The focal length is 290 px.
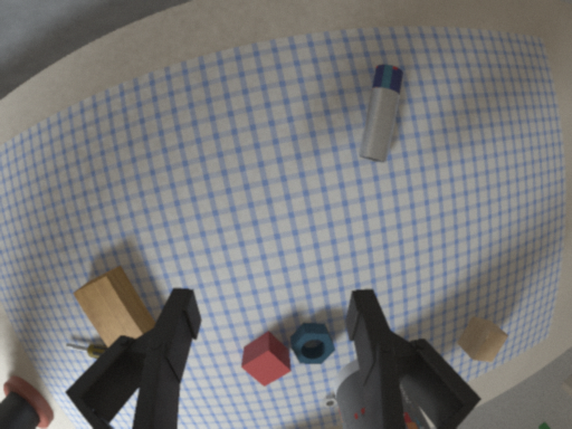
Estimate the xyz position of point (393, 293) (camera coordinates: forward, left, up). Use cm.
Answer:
(23.5, -9.2, -6.7)

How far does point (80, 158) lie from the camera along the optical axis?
0.663ft

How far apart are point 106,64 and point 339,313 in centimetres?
28.6

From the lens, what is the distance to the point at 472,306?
0.244m

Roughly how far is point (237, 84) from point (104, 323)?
220 millimetres

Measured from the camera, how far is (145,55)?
0.190 metres

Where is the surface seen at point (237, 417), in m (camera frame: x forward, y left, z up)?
(0.257, 0.051, -0.213)

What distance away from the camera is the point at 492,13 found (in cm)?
19.0

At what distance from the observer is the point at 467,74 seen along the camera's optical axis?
20.2cm

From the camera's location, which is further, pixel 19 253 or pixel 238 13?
pixel 19 253

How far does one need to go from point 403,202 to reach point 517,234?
143mm

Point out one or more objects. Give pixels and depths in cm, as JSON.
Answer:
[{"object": "battery", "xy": [381, 113], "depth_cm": 18.7}, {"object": "block", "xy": [266, 359], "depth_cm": 21.0}, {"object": "nut", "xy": [315, 351], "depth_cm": 23.5}, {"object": "screwdriver", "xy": [92, 350], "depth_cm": 22.3}]

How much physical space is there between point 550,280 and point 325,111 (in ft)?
1.081

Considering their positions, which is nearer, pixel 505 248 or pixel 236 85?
pixel 236 85

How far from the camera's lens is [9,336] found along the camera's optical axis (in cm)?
23.4

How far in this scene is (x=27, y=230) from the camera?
0.211 metres

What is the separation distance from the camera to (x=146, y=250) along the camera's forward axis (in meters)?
0.219
